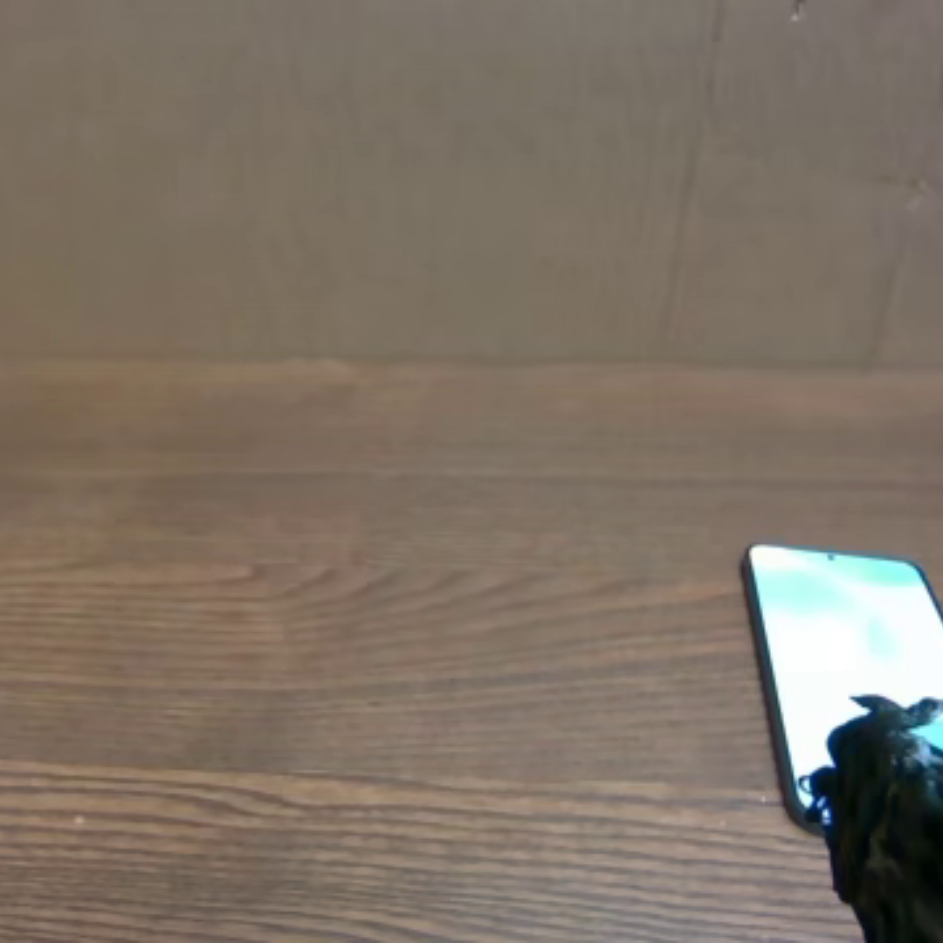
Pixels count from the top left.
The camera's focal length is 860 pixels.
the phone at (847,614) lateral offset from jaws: 20.2 cm to the right.
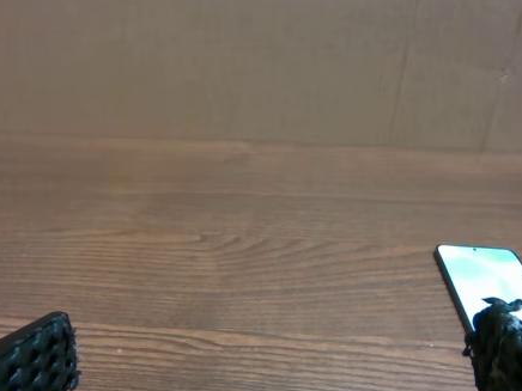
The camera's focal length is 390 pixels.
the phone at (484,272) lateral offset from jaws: 20.1 cm to the right.
